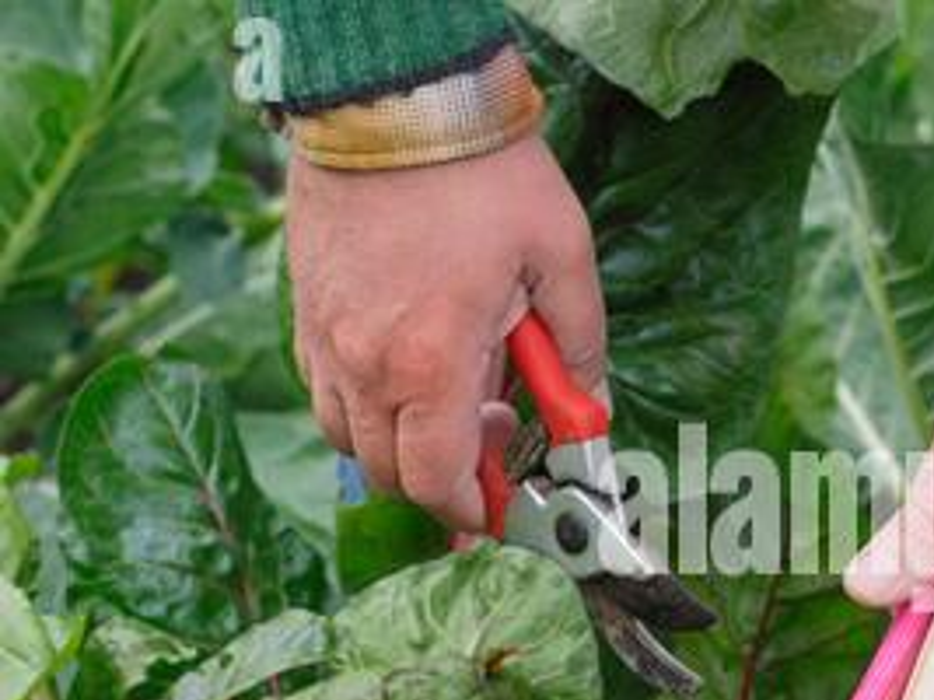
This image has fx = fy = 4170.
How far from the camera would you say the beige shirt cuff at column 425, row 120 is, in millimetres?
It's 1419 millimetres away.
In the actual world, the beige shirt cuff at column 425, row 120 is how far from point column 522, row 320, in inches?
Roughly 3.9 inches in a straight line.
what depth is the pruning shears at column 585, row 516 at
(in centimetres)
It's roughly 153.6 centimetres from the lens.
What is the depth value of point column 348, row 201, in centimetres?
The camera is 143.6 centimetres from point column 348, row 201.
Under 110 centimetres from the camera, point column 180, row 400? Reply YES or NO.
NO
